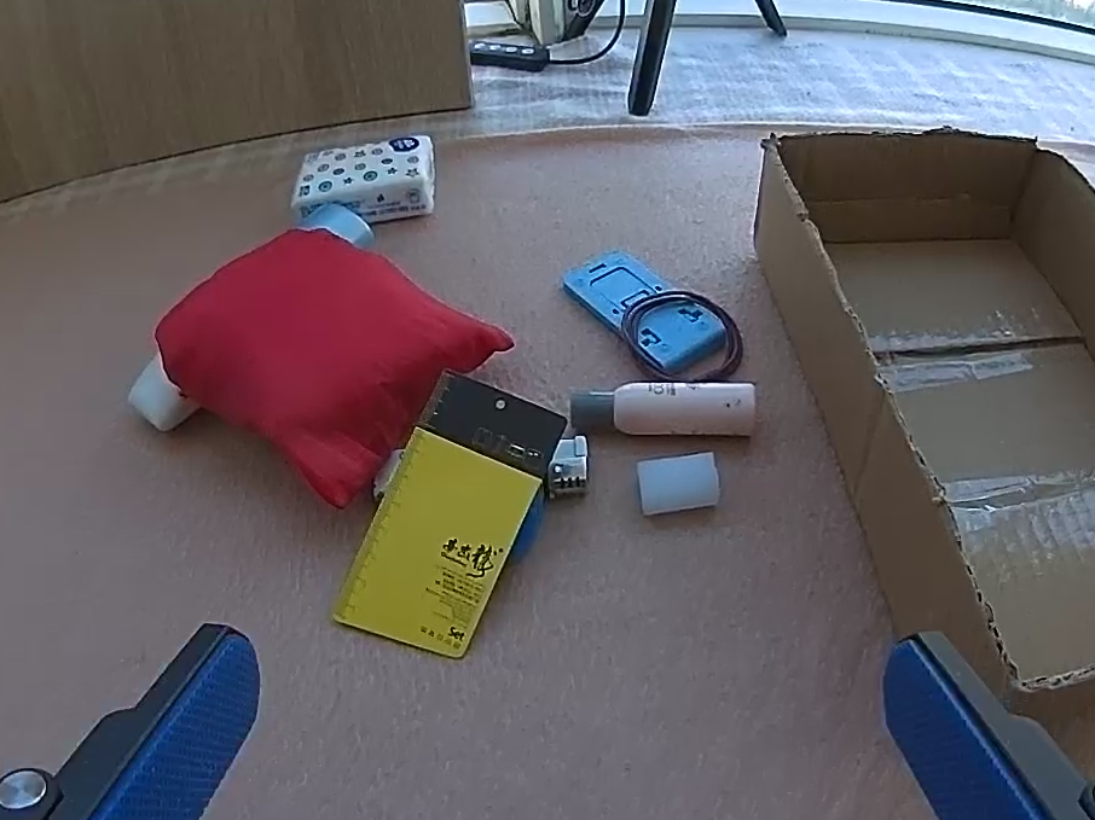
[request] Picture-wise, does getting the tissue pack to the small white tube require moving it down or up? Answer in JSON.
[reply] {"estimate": "down"}
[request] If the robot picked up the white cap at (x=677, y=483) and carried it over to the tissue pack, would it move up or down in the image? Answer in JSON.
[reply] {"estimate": "up"}
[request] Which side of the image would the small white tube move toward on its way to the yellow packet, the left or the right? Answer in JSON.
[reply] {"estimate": "left"}
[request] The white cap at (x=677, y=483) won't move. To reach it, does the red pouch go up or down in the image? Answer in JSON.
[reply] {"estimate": "down"}
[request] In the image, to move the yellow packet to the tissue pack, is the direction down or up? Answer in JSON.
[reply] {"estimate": "up"}
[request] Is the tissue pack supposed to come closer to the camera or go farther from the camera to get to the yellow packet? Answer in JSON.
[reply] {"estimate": "closer"}
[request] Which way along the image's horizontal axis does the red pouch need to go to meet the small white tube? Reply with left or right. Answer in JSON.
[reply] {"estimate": "right"}
